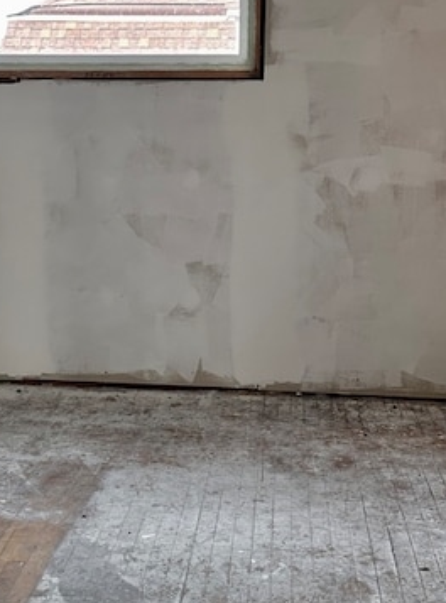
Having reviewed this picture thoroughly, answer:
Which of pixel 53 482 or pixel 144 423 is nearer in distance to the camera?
pixel 53 482

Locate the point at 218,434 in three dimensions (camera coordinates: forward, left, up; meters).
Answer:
(4.36, 0.02, -0.55)

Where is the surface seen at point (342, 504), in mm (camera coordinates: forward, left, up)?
(3659, -405, -692)

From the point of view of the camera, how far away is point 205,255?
484cm

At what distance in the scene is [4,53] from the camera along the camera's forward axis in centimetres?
479

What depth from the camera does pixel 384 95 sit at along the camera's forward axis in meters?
4.65

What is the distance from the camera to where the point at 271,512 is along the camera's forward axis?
11.8ft

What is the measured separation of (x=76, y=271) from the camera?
4.90 meters

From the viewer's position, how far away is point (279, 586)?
3029 millimetres

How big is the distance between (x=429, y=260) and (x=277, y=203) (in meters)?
0.72

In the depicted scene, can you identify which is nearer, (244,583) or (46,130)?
(244,583)

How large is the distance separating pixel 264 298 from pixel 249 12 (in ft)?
4.22

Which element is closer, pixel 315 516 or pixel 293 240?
pixel 315 516

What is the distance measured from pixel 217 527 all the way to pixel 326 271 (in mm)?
1686

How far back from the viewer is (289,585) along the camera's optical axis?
9.97 ft

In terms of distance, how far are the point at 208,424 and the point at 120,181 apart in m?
1.19

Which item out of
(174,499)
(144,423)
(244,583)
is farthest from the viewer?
(144,423)

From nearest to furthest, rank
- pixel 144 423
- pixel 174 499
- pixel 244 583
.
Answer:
pixel 244 583, pixel 174 499, pixel 144 423

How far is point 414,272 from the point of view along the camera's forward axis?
4769mm

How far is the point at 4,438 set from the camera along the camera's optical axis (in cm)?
428

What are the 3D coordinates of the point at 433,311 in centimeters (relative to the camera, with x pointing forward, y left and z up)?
(479, -94, -4)

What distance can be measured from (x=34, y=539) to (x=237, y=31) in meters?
2.50

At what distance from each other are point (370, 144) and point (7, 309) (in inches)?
73.0
